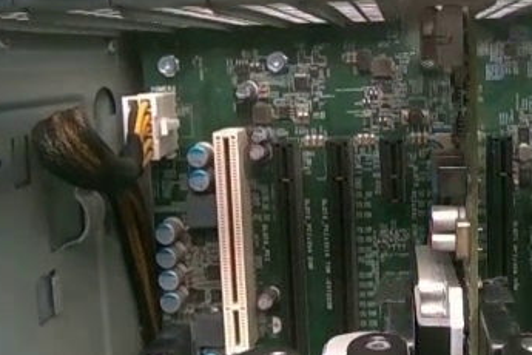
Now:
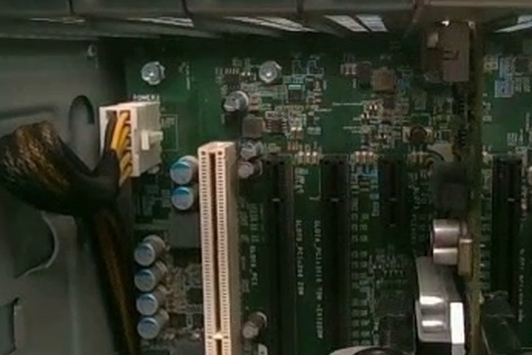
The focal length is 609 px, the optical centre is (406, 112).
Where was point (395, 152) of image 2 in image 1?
[395, 133]
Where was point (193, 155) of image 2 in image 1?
[208, 140]
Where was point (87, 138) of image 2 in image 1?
[110, 126]
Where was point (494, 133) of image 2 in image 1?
[486, 113]
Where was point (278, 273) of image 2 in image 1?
[289, 249]
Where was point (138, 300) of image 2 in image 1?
[160, 276]
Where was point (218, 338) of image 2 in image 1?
[235, 310]
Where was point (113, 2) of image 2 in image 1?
out of view
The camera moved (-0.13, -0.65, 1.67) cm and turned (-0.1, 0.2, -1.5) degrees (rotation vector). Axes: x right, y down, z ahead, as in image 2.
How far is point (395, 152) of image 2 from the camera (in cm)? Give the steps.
In image 1: (395, 133)
Lens distortion: small
Corrected for the turn = (395, 133) rotated by (0.1, -0.2, 1.5) degrees = (392, 132)
Disparity in y = 132 − 152 = -20 px
Pixels from centre = 132 − 112 = 20 px
Depth = (focal length × move down − pixels from centre × move ahead) / disparity = (609 × (-0.65) − 20 × 1.67) / (-20) = (-395.85 − 33.4) / (-20) = -429.25 / (-20) = 21.5 cm
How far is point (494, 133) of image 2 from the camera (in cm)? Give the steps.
In image 1: (486, 113)
Lens distortion: small
Corrected for the turn = (486, 113) rotated by (0.1, -0.2, 1.5) degrees = (484, 114)
Disparity in y = 114 − 133 = -19 px
Pixels from centre = 114 − 112 = 2 px
Depth = (focal length × move down − pixels from centre × move ahead) / disparity = (609 × (-0.65) − 2 × 1.67) / (-19) = (-395.85 − 3.34) / (-19) = -399.19 / (-19) = 21.0 cm
